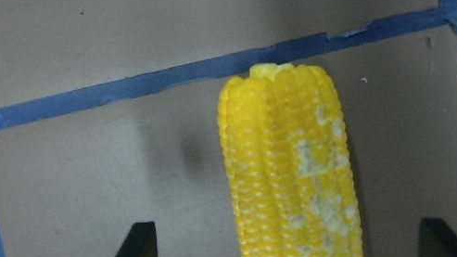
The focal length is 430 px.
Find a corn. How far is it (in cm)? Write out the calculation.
Location: (280, 116)
Edges: (231, 194), (351, 174)
Size in the image = sqrt((351 - 231)^2 + (194 - 174)^2) = 122 px
Actual size ≈ 4.9 cm
Distance = focal length * actual size / size in the image = 430 * 4.9 / 122 = 17.3 cm
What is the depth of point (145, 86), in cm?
20.2
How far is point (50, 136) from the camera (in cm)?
20.1
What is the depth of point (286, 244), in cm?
16.1
